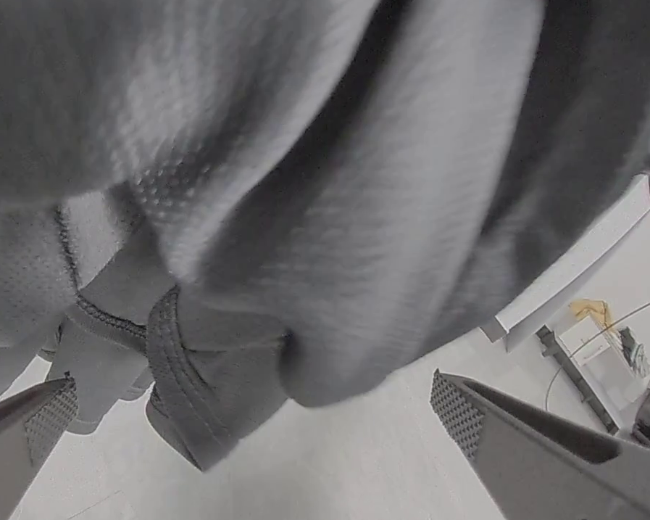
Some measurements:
depth to point 309,426 - 77.6 cm
depth to point 109,500 - 42.6 cm
depth to point 417,443 - 99.0 cm
depth to point 219,507 - 53.5 cm
depth to point 160,451 - 52.5 cm
